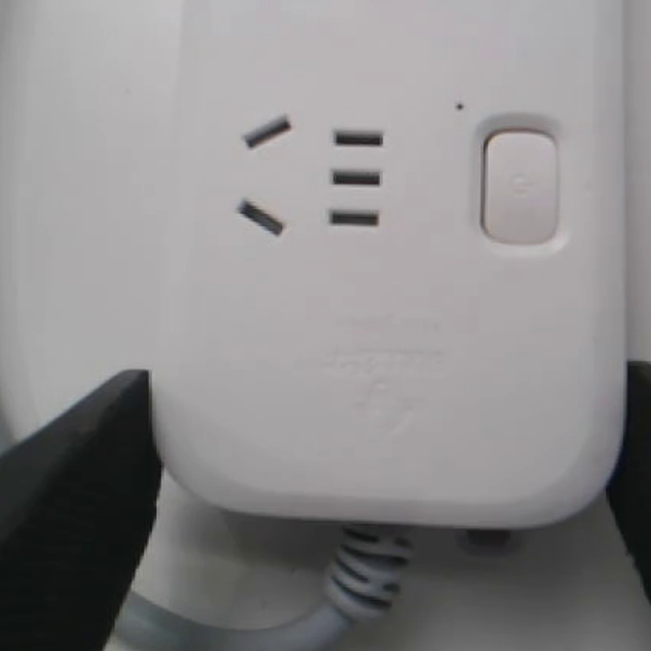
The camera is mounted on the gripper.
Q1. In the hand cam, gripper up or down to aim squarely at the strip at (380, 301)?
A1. Up

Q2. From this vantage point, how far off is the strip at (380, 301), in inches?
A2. 4.3 in

